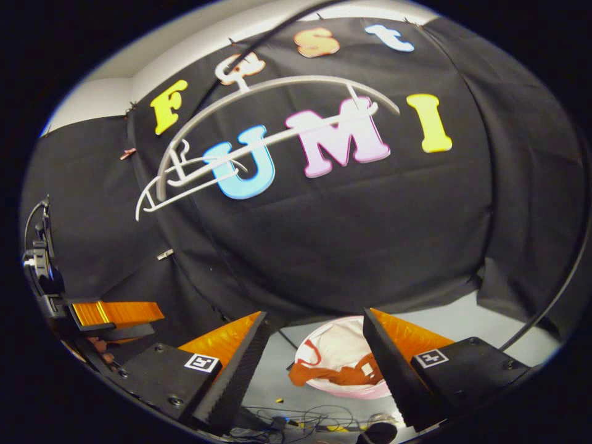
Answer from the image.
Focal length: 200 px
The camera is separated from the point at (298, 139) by 69 cm.
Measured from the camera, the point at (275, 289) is 104 cm away.
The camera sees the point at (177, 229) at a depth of 93 cm.
